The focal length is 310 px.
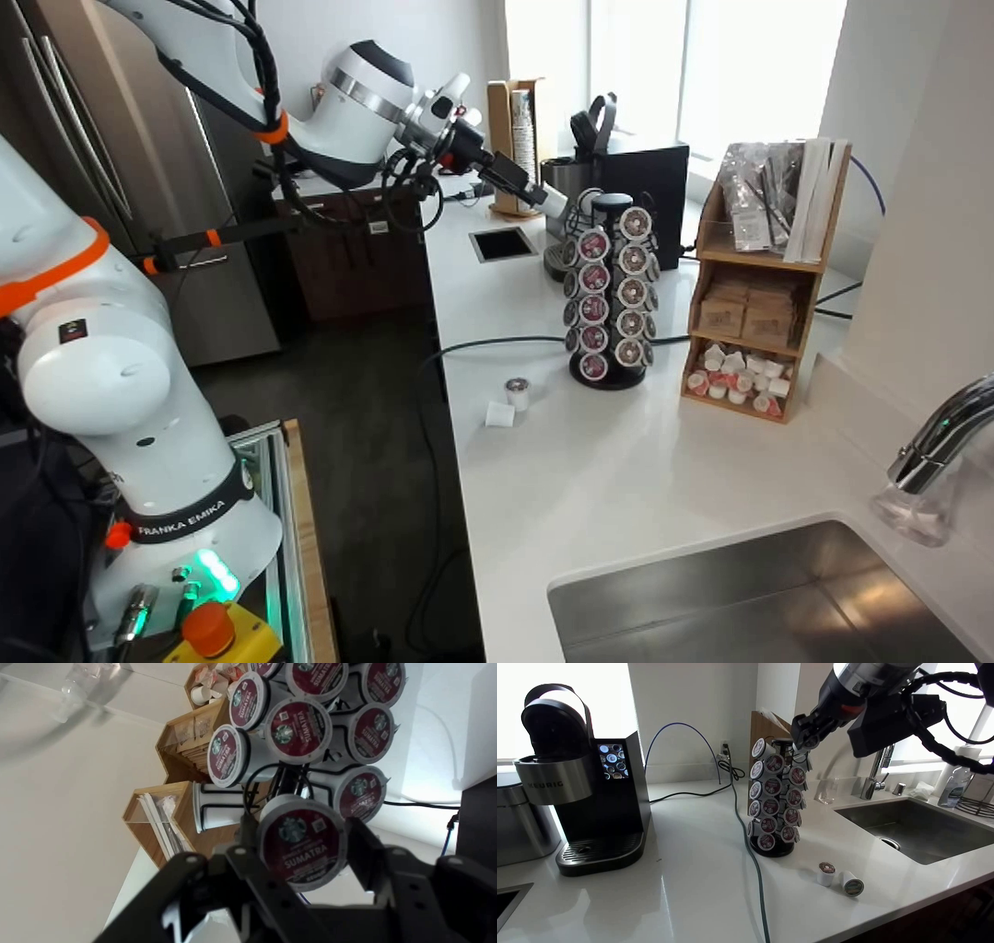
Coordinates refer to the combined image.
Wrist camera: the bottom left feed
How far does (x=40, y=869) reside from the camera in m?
0.551

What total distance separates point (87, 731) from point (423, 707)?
25.05 inches

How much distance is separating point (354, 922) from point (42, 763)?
0.687m

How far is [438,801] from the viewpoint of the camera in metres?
0.800

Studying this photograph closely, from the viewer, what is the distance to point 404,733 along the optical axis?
0.609 meters

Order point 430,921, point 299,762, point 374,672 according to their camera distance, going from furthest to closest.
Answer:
point 374,672
point 299,762
point 430,921

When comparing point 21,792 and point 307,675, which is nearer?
point 307,675

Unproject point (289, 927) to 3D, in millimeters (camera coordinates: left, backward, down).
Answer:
(-10, -77, 30)

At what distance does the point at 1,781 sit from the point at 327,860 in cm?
67.2

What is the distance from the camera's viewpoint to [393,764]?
0.716m

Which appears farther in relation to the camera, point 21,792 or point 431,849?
point 431,849

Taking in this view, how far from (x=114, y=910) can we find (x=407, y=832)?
0.860 m

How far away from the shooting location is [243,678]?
27.7 centimetres

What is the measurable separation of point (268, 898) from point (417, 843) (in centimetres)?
104.6

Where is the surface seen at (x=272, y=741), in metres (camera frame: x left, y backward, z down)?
(-0.018, -0.236, -0.046)

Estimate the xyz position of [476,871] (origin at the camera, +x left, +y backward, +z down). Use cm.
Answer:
(-8.0, -11.2, 2.4)

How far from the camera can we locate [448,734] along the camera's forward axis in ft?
1.879

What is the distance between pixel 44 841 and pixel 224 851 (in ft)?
1.881

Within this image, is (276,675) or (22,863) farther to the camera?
(22,863)

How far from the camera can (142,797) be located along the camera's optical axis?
0.505 m

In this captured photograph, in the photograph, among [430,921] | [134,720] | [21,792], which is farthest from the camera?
[134,720]

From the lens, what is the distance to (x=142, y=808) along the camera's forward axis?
509mm

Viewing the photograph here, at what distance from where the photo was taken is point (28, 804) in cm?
58.2
